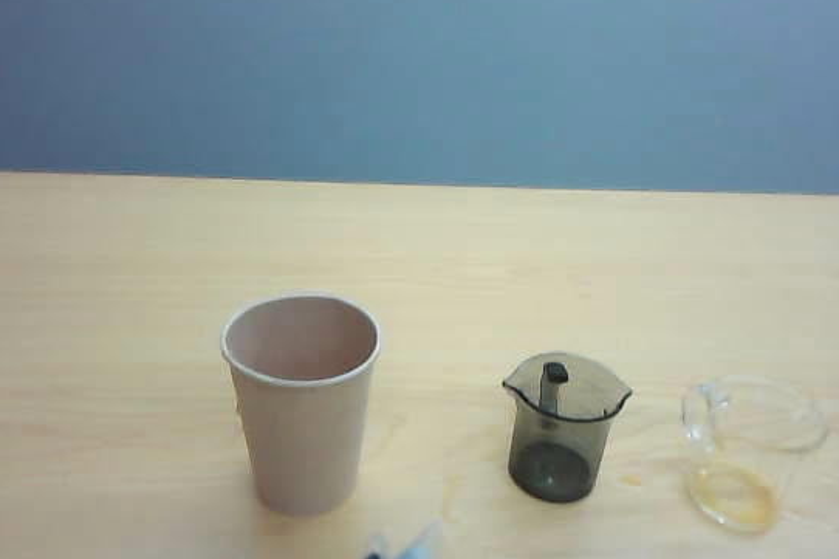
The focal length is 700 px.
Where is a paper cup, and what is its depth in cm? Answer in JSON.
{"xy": [302, 401], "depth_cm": 30.6}
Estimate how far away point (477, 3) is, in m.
1.493
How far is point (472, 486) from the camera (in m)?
0.384
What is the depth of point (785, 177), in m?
1.985
